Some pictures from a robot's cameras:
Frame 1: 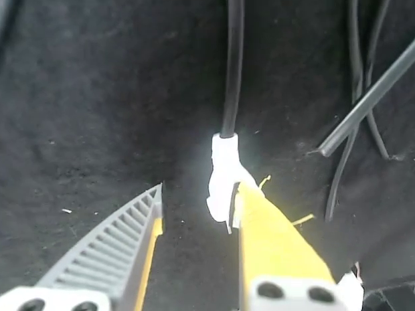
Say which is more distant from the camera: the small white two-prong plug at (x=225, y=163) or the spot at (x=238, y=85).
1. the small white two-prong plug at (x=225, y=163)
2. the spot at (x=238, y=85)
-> 1
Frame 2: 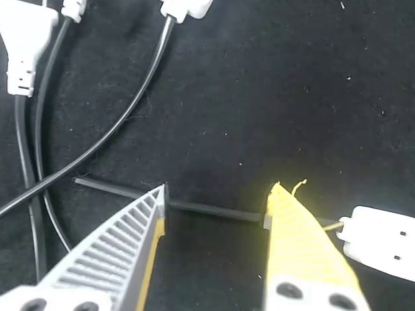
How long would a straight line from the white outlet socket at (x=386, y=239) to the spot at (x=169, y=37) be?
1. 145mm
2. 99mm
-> 1
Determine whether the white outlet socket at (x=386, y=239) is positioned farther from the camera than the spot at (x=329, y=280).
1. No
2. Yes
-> 2
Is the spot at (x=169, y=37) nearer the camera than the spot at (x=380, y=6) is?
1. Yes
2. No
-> 1
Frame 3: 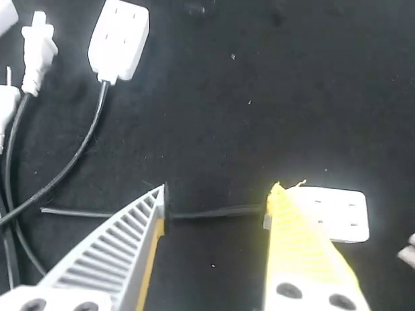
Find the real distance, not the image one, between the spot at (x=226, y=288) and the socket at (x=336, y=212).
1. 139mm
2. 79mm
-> 2
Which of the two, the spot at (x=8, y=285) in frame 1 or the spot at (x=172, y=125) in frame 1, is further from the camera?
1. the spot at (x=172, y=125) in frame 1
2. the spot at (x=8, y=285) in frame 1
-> 2
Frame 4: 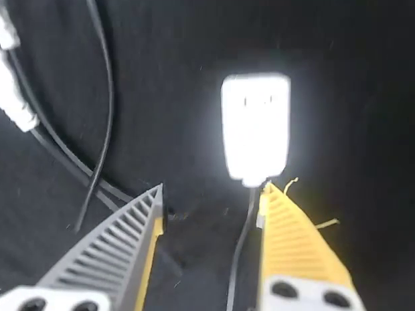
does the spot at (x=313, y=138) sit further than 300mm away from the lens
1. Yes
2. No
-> 2
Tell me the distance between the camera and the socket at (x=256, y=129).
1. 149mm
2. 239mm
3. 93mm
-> 1
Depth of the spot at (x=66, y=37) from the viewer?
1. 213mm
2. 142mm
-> 2
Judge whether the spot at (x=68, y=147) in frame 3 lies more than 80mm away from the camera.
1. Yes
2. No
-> 1
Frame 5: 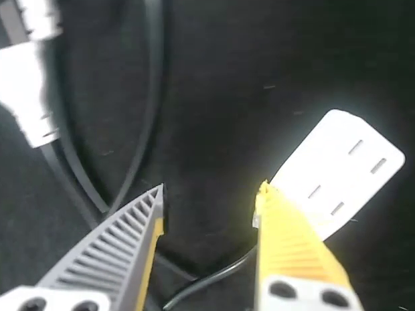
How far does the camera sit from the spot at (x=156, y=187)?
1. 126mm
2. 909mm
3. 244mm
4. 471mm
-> 1
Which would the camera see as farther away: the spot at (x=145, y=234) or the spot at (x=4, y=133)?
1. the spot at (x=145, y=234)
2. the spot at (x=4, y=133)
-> 2
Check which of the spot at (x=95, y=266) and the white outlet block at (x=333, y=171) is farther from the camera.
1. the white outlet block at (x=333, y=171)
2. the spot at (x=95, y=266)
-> 1
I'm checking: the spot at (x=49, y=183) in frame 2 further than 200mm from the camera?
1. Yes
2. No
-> 2
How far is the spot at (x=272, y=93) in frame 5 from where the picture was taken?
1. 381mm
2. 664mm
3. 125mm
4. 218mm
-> 3
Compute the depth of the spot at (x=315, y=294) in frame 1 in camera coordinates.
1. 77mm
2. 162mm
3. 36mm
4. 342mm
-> 1
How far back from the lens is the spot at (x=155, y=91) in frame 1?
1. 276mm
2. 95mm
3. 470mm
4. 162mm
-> 2
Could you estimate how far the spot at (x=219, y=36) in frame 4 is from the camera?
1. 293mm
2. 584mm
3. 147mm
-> 3
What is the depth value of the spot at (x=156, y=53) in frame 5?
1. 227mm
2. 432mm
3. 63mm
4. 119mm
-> 4
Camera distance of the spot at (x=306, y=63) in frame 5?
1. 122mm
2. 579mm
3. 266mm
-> 1
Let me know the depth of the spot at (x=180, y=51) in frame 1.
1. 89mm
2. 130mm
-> 1
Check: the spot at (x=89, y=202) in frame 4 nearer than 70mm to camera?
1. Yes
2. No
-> 2
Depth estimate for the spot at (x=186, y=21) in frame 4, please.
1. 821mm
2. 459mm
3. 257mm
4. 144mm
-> 4
